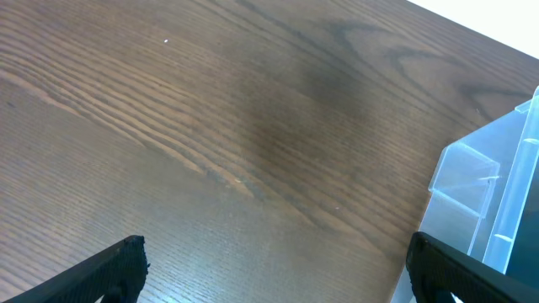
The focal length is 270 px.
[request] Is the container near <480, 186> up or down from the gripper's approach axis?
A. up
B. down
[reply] B
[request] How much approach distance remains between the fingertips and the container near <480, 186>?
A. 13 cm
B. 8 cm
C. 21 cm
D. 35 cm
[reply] C
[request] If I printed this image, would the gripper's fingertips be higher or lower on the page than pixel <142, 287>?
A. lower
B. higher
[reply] B
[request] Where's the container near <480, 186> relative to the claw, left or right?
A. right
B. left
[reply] A
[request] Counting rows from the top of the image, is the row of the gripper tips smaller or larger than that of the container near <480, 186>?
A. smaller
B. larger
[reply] B
